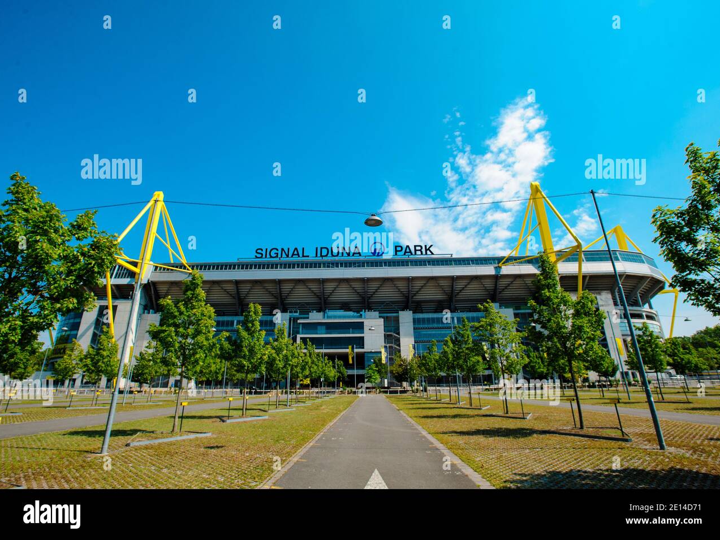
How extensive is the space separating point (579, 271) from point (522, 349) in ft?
218

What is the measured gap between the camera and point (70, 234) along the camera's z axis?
10.6 m

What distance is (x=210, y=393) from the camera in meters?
76.3

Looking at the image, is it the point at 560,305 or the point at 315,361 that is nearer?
the point at 560,305

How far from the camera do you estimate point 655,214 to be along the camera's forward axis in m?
10.8

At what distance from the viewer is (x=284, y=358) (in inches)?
1289

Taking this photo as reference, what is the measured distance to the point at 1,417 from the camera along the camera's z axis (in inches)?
917

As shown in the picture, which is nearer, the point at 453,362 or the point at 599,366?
the point at 599,366

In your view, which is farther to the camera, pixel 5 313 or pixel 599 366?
pixel 599 366

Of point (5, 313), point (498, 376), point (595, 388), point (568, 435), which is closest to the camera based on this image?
point (5, 313)

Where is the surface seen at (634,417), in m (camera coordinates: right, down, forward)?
(17.80, 9.55, 21.00)

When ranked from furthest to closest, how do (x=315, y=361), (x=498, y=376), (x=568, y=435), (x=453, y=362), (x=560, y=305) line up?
(x=315, y=361) → (x=453, y=362) → (x=498, y=376) → (x=560, y=305) → (x=568, y=435)

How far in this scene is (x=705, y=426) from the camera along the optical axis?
16.0 meters

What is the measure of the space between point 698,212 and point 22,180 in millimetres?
20737

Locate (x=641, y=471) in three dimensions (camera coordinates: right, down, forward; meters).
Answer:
(7.68, 5.50, 8.84)

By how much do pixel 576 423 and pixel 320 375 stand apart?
41756mm

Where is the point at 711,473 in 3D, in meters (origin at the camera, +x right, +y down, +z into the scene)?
(9.13, 5.29, 8.40)

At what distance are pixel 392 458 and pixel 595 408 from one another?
25.5m

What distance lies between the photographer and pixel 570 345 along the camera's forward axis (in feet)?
56.9

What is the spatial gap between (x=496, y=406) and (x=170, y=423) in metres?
27.6

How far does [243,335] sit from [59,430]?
10.4 metres

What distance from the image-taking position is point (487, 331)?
27143 millimetres

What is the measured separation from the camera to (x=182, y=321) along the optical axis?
17437 millimetres
